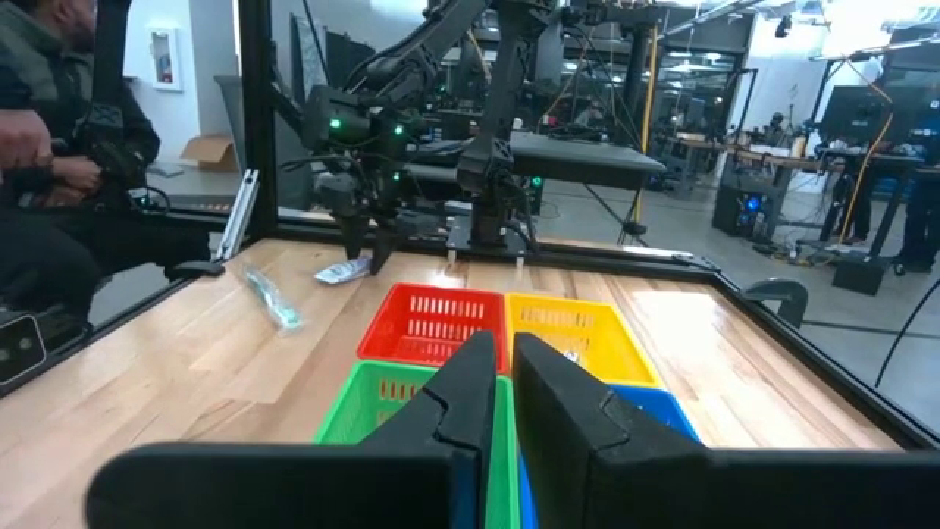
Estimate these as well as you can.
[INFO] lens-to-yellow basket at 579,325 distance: 19.2 inches
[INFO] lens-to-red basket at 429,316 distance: 19.2 inches
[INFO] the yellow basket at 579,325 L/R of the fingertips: Right
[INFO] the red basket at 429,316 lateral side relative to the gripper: Left
